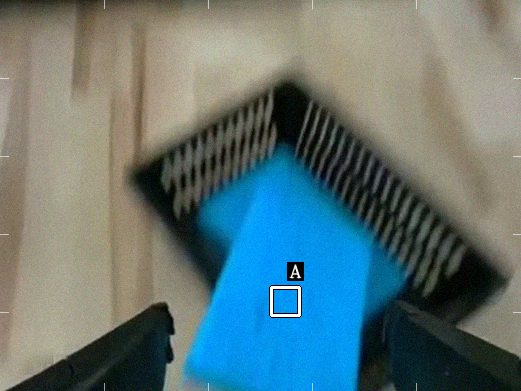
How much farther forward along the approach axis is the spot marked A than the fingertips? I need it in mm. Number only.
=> 56
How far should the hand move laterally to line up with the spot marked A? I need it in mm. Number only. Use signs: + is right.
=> 7
